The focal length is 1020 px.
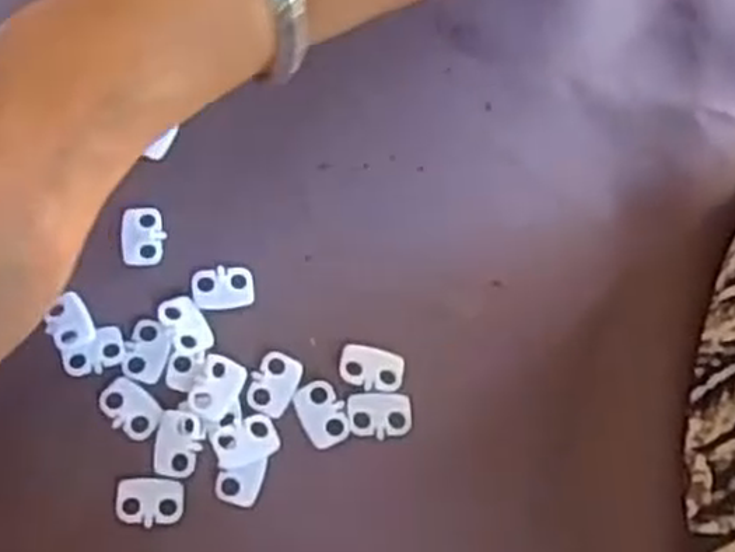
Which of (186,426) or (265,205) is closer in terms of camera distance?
(186,426)

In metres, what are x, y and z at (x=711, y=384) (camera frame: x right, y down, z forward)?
(0.092, 0.029, 0.293)

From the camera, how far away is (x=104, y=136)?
22.6 centimetres

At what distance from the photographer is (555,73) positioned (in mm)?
352

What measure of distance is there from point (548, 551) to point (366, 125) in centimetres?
14.0

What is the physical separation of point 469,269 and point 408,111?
58 mm

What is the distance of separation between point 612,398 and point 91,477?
0.15 metres

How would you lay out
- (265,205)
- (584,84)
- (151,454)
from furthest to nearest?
(584,84) → (265,205) → (151,454)

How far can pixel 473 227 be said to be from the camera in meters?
0.33

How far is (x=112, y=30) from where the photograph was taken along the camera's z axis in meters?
0.23

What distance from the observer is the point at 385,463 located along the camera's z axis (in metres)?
0.30

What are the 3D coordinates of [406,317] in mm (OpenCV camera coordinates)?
(11, 12, 314)

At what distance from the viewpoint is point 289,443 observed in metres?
0.29

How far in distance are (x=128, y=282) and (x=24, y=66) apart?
91mm

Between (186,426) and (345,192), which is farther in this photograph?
(345,192)

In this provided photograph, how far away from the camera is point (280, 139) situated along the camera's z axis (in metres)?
0.33

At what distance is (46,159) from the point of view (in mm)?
220

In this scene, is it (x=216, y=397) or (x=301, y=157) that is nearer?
(x=216, y=397)

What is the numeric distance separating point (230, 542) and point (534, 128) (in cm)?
16.4

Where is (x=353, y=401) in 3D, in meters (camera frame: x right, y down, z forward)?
(-0.004, 0.036, 0.300)

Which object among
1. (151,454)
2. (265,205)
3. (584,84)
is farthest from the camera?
(584,84)

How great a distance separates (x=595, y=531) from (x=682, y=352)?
5.8cm

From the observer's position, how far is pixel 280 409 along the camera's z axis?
0.30 m
